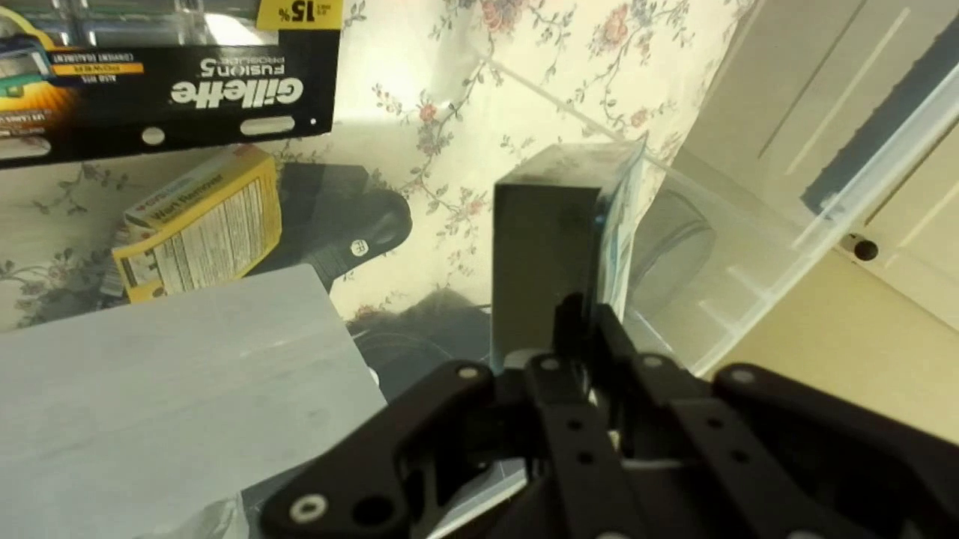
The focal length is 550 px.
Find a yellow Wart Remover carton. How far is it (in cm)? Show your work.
Position in the image: (203, 224)
Edge pixels: (122, 283), (277, 183)
Apparent size = sqrt((277 - 122)^2 + (283 - 183)^2) = 184 px
True size: about 10.9 cm
Distance = focal length * true size / apparent size = 550 * 10.9 / 184 = 32.6 cm
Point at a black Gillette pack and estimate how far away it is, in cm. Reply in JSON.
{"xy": [248, 97], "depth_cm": 30.3}
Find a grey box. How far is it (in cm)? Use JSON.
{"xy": [540, 248], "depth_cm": 14.1}
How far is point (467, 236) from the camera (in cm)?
52.1
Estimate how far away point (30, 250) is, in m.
0.30
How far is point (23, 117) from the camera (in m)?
0.25
